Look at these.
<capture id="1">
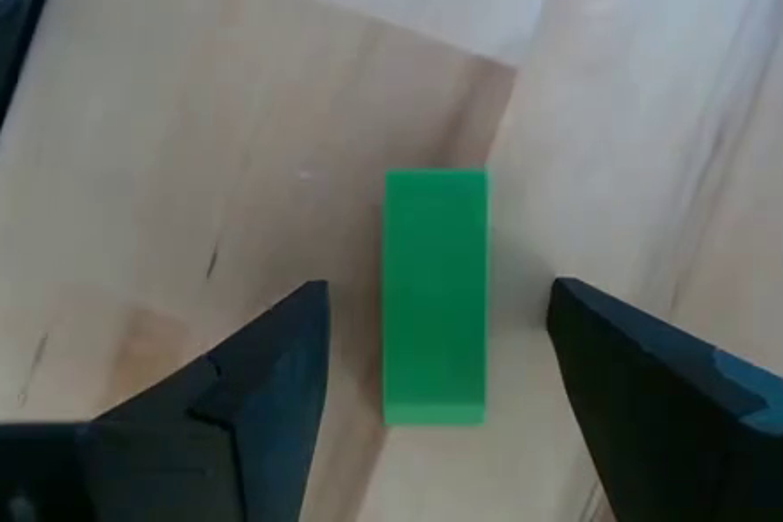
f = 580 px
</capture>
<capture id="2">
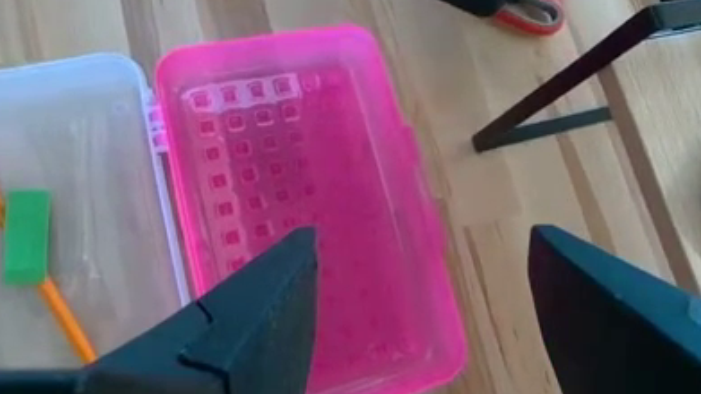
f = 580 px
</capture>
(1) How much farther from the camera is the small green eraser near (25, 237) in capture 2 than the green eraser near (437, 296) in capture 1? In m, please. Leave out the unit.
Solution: 0.193
